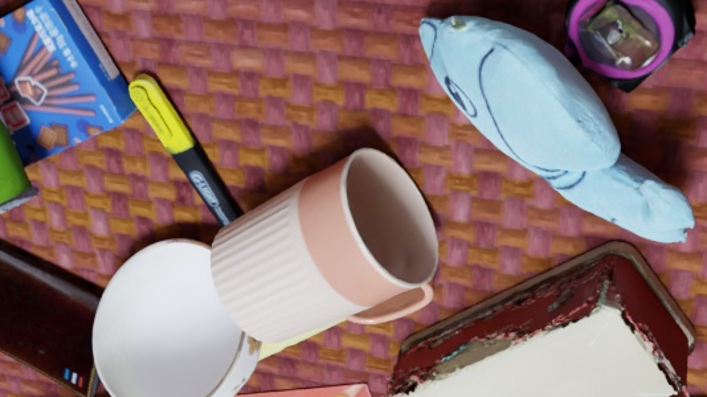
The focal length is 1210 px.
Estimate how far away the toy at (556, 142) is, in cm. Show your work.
Edge pixels: (444, 17), (670, 242)
Physical size parallel to the image plane ≈ 15.7 cm
Apparent size = √((670 − 444)² + (242 − 17)²) = 319 px
Depth = focal length × physical size ÷ apparent size = 1210 × 15.7 ÷ 319 = 59.6 cm
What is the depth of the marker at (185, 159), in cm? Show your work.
Edge pixels: (136, 77), (234, 220)
Physical size parallel to the image plane ≈ 10.4 cm
Apparent size = √((234 − 136)² + (220 − 77)²) = 173 px
Depth = focal length × physical size ÷ apparent size = 1210 × 10.4 ÷ 173 = 72.7 cm
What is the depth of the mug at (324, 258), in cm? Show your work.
Edge pixels: (226, 312), (424, 199)
Physical size parallel to the image plane ≈ 13.2 cm
Apparent size = √((424 − 226)² + (312 − 199)²) = 228 px
Depth = focal length × physical size ÷ apparent size = 1210 × 13.2 ÷ 228 = 70.1 cm
